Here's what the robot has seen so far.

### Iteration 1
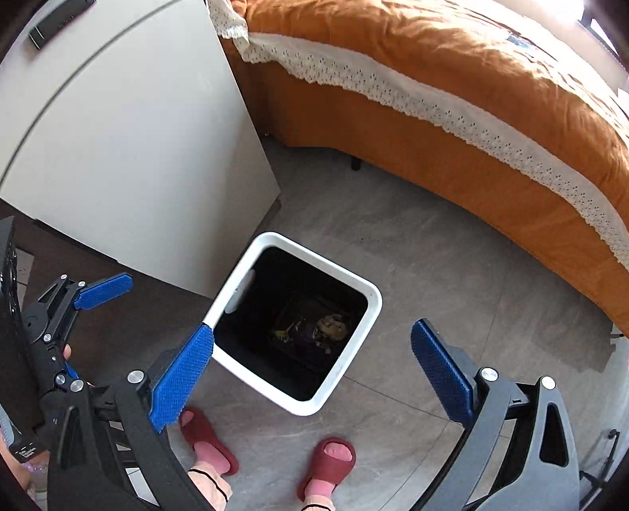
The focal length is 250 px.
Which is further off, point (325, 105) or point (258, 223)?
point (258, 223)
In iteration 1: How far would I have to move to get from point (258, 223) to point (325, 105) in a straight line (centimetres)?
32.7 centimeters

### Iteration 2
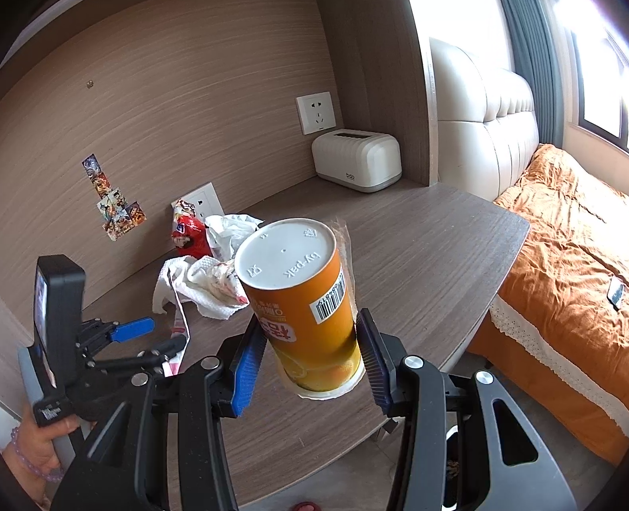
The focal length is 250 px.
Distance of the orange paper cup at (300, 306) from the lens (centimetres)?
7.7 centimeters
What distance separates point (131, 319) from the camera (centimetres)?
28.9 centimeters
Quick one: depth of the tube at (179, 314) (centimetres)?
26.9 centimeters
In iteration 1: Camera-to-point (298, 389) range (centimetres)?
31.9 centimeters
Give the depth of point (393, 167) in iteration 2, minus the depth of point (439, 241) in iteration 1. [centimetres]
-21.6 centimeters
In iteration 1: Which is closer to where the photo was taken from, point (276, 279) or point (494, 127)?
point (494, 127)
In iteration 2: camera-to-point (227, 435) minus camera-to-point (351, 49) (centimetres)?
-19.5 centimeters
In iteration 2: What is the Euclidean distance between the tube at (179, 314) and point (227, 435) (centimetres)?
16.7 centimeters
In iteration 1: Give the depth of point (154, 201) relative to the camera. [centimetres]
28.8 centimeters
